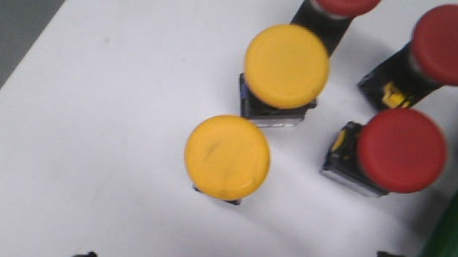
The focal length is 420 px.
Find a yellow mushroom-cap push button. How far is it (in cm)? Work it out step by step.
Pixel: (227, 154)
Edge pixels: (186, 143), (268, 171)
Size in the image = √((268 − 186)² + (171 − 143)²) = 87 px
Physical size ≈ 3.8 cm
Depth = focal length × physical size ÷ size in the image = 420 × 3.8 ÷ 87 = 18.3 cm
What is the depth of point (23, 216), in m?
0.249
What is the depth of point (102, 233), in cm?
25.0
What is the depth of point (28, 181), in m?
0.250
